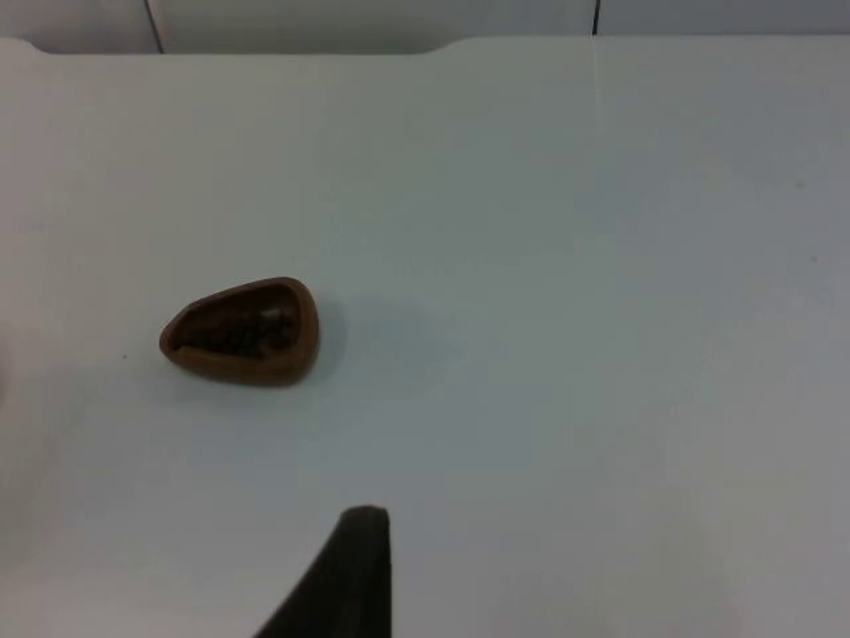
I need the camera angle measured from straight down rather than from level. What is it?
About 41 deg
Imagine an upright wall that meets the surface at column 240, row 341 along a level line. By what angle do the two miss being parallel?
About 71 deg
